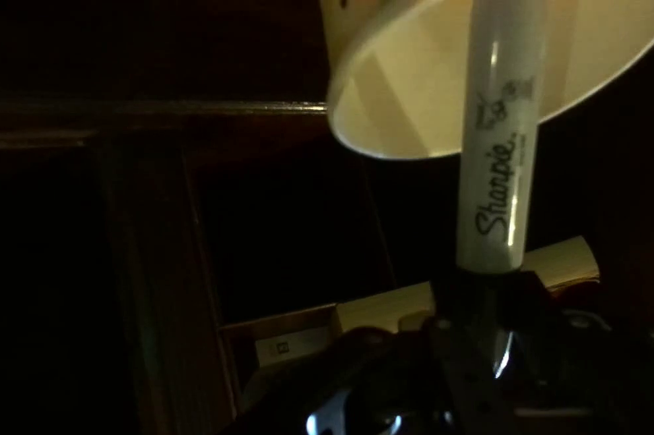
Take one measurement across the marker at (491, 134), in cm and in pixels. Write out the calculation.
True size ≈ 2.1 cm
Edge pixels: (463, 133), (537, 138)
Size in pixels = sqrt((537 - 463)^2 + (138 - 133)^2) = 74 px
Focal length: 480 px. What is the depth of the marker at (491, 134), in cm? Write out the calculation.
Distance = focal length * true size / size in pixels = 480 * 2.1 / 74 = 13.6 cm
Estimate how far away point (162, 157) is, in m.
0.304
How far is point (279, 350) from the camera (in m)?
0.394
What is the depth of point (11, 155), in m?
0.278
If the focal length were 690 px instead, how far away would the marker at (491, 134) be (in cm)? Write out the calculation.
Distance = focal length * true size / size in pixels = 690 * 2.1 / 74 = 19.6 cm
